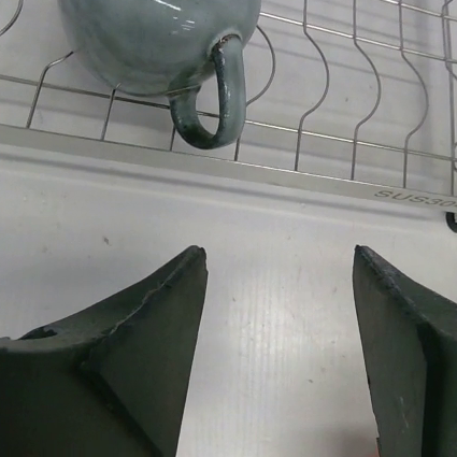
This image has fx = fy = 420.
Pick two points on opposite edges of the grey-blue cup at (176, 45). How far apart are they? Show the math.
Physical size ~ 8.7 cm
Edge pixels: (72, 45), (244, 45)
Size in the image = 244 - 72 = 172 px
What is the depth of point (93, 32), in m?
0.192
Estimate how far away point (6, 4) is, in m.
0.279
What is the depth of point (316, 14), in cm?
35.3
